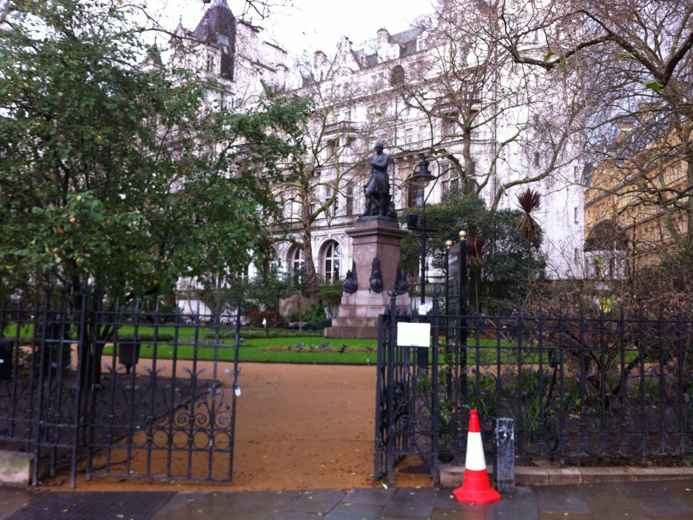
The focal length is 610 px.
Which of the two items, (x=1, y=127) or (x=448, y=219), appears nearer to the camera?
(x=1, y=127)

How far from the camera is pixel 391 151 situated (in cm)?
3691

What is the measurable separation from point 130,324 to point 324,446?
3.00 m

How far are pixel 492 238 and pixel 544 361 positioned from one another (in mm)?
23408

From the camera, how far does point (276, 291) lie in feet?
125

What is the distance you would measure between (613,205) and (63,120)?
36.3 feet

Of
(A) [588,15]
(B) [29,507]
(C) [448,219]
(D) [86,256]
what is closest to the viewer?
(B) [29,507]

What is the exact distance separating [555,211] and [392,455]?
34589 mm

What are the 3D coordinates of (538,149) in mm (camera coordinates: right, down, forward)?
(6777, -3910, 21539)

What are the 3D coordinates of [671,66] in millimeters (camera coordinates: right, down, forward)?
(4719, -2801, 8857)

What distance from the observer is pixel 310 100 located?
10.2 m

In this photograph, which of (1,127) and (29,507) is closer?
(29,507)

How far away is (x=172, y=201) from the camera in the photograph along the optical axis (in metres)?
9.25

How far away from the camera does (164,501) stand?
5.56 m

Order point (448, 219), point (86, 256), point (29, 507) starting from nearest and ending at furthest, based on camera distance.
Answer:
point (29, 507) < point (86, 256) < point (448, 219)

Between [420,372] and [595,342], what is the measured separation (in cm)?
248

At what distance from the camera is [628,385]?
328 inches

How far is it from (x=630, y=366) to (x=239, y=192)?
6.10 metres

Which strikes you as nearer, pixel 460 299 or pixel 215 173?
pixel 460 299

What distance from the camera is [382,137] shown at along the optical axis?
30924 millimetres

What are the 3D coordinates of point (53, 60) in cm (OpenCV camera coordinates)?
(-351, -239, 730)

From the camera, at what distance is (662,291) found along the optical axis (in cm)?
778

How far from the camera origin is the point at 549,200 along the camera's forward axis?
120ft
